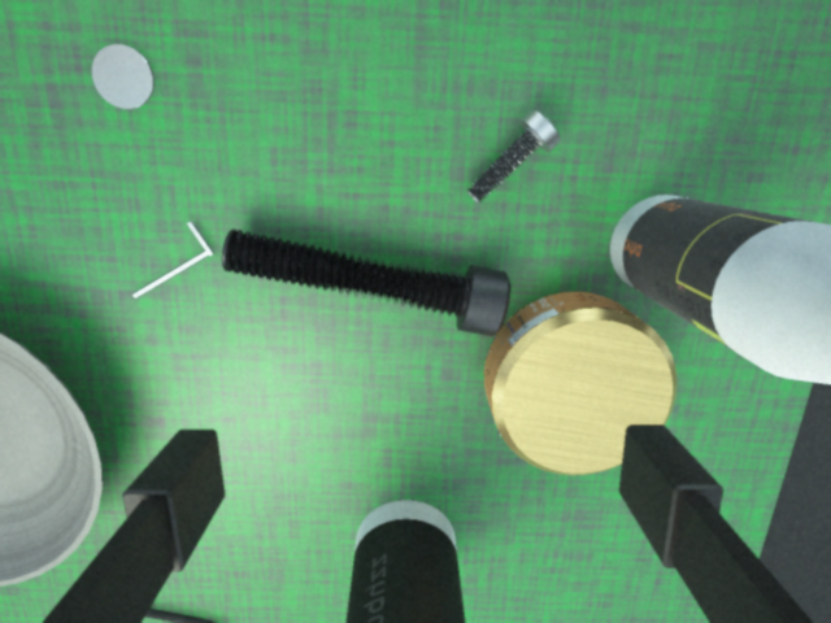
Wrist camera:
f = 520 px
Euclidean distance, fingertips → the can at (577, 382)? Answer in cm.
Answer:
About 14.0 cm straight-line.
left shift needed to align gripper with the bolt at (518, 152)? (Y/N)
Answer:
N
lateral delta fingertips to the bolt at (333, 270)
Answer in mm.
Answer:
Estimate: 38 mm to the left.
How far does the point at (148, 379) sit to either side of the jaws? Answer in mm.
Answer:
Roughly 138 mm to the left.
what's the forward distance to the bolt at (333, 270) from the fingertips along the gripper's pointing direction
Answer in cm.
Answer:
Estimated 12.6 cm.
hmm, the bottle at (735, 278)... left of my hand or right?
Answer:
Going by the photo, right.
